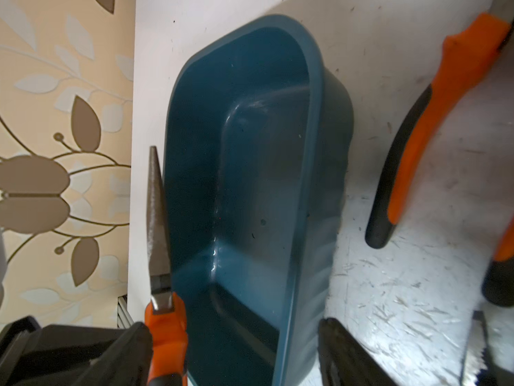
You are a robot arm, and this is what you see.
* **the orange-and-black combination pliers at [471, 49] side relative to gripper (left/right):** right
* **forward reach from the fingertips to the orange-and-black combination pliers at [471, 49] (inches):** 2.2
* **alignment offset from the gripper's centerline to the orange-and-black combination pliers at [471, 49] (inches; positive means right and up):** 4.0, 3.9
